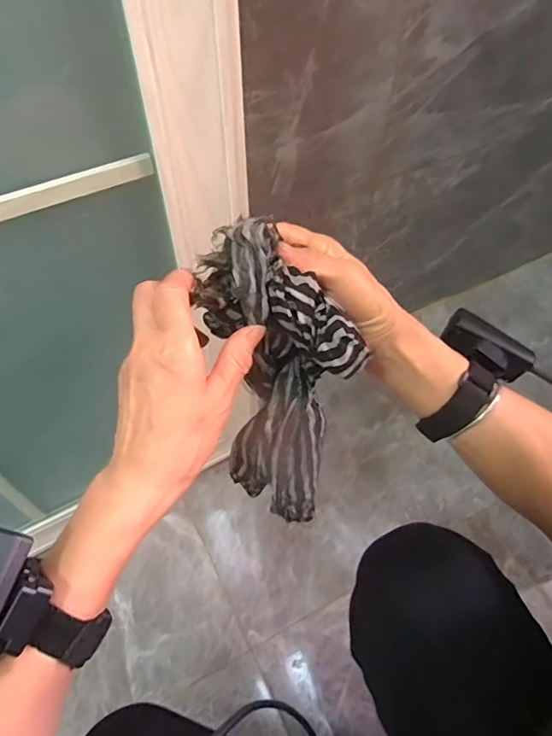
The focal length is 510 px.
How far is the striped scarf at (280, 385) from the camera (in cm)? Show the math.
Opposite edges: (247, 216), (311, 518)
Actual span ≈ 21.9 cm
Span in the image = √((311 − 247)² + (518 − 216)²) = 309 px
Distance from the camera = focal length × actual span ÷ span in the image = 510 × 21.9 ÷ 309 = 36.1 cm
